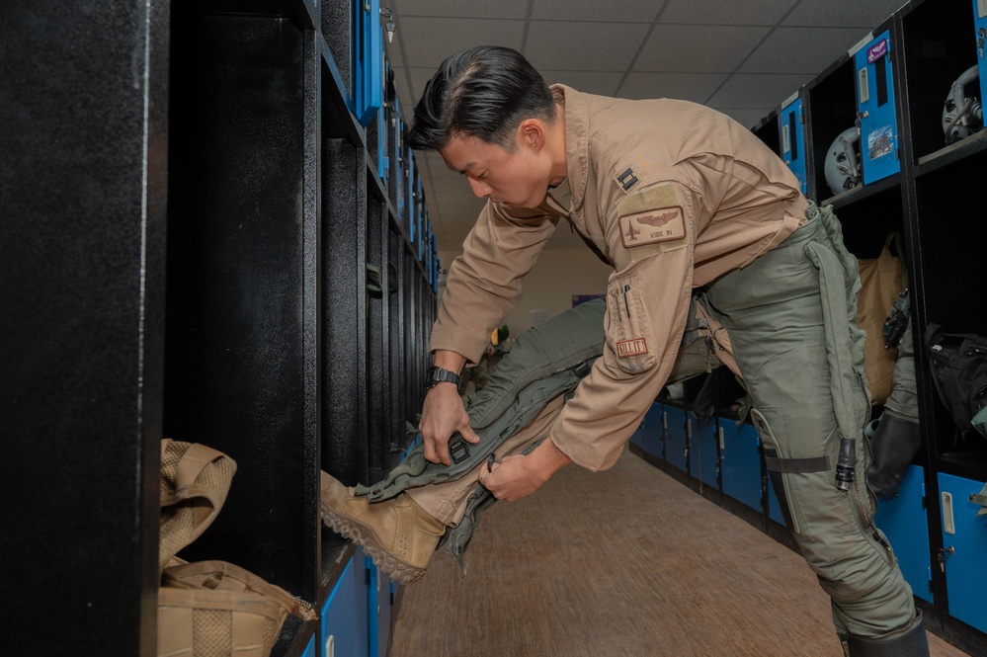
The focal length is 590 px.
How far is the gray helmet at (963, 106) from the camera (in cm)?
165.4
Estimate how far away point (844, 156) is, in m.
2.176
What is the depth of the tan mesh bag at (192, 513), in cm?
49.2
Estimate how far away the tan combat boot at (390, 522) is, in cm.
105.8
